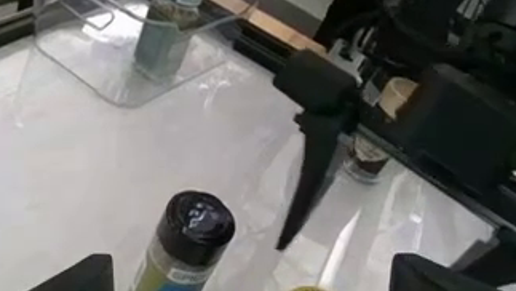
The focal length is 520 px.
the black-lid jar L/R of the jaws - Left
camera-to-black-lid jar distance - 12 inches
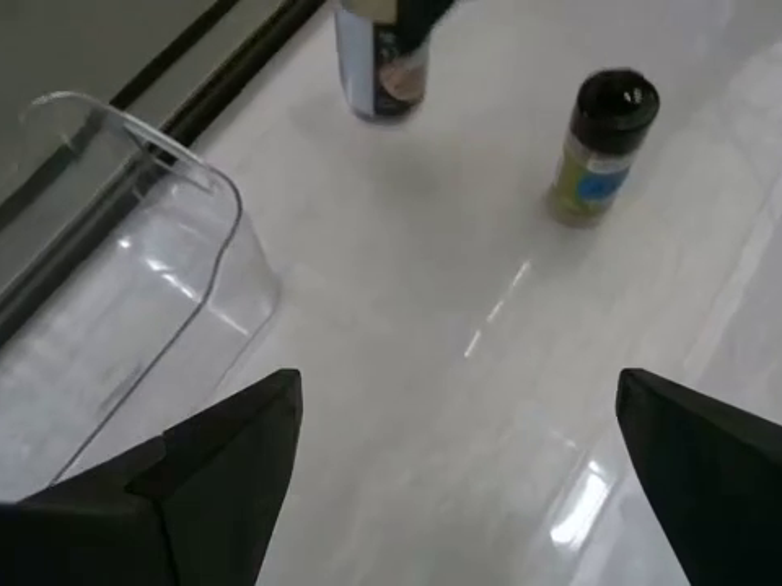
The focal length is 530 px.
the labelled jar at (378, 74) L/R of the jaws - Left
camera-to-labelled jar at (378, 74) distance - 13 inches
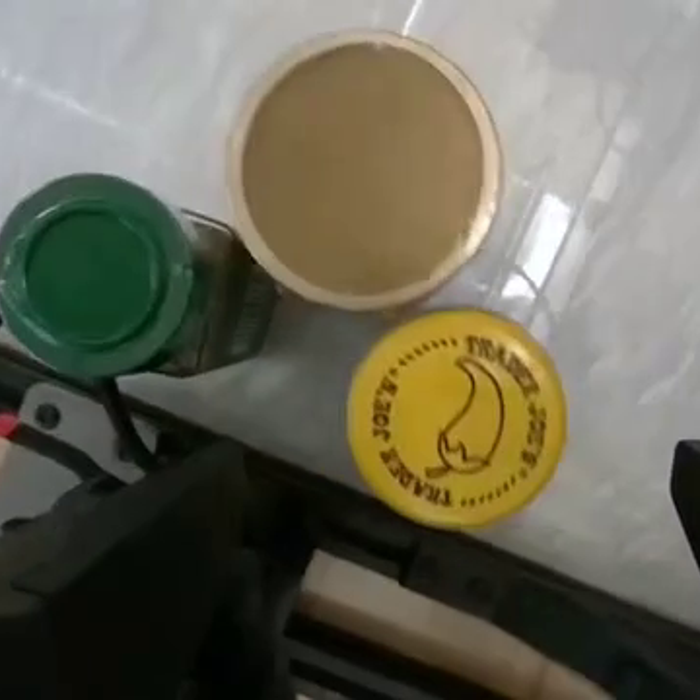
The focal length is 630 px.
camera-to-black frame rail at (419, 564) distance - 9 inches
